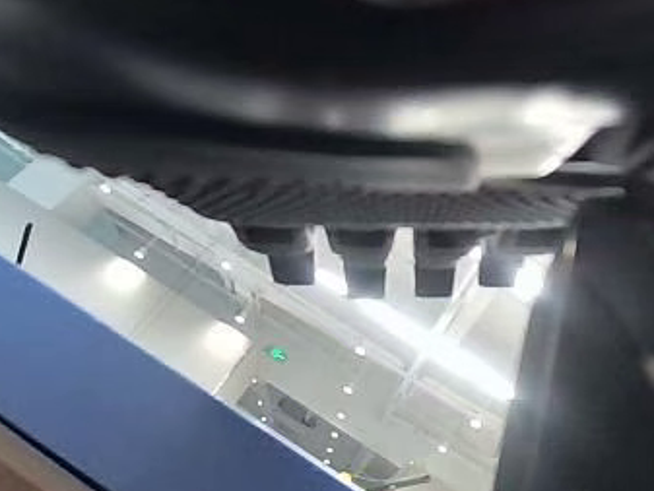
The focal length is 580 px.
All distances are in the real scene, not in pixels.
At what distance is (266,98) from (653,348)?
4.4 cm

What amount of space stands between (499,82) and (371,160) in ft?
0.05

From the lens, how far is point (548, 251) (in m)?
0.09

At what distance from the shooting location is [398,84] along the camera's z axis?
0.179 feet

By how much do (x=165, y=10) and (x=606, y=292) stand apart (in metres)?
0.05

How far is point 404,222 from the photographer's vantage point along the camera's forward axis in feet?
0.25

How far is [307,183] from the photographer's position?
0.06 meters

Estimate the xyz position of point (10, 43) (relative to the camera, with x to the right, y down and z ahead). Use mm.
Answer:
(-27, -17, 57)

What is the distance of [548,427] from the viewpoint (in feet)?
0.19

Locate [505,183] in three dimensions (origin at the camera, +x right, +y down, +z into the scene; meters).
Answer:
(0.019, -0.006, 0.060)

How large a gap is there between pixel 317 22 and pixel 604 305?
0.123 ft

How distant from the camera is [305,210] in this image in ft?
0.24

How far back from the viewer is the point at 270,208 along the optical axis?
7.5 centimetres

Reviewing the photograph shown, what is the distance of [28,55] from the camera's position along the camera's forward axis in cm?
5.8

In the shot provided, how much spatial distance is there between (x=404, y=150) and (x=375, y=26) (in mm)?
11

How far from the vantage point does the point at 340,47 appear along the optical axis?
2.13 inches

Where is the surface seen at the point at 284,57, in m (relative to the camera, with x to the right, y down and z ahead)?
(-0.004, -0.016, 0.055)
